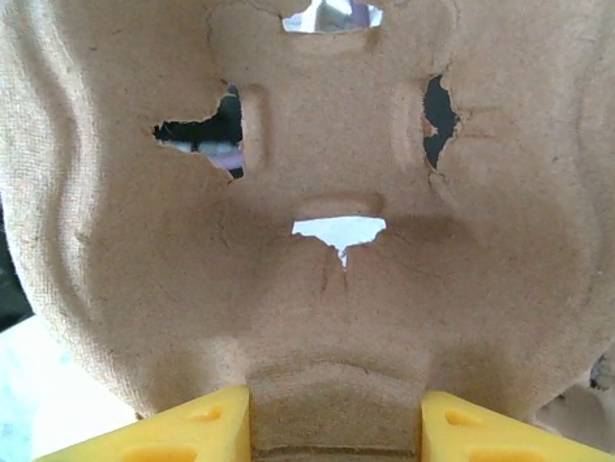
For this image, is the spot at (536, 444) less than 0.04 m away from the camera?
no
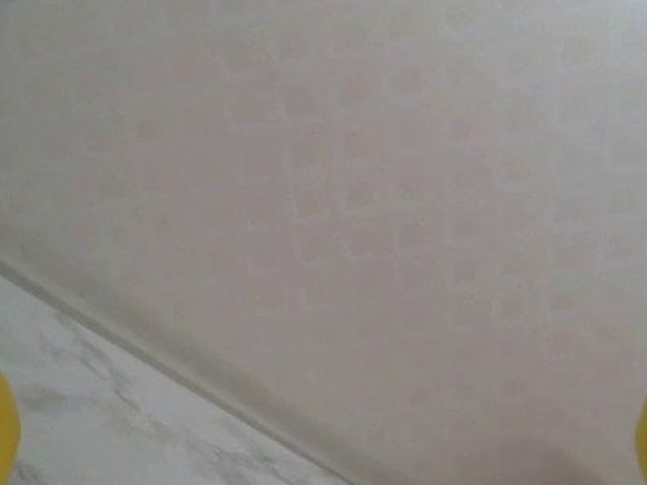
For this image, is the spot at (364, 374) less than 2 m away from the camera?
yes
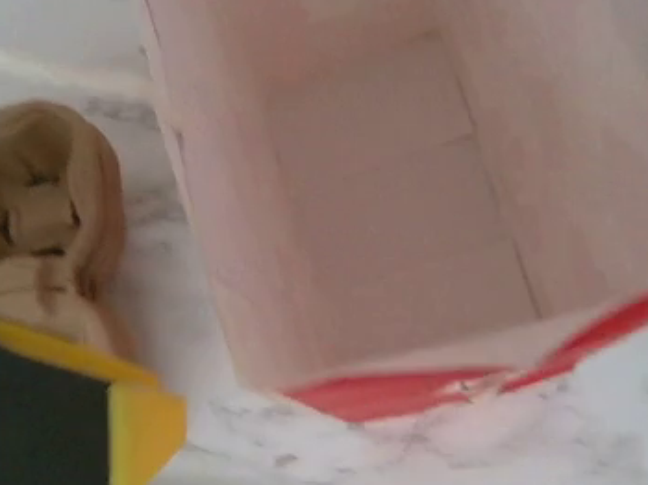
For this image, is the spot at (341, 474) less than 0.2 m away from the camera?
no
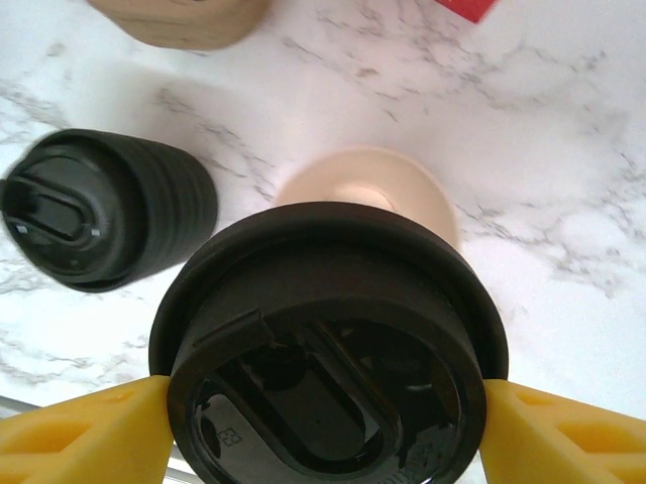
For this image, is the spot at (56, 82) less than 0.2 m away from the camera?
no
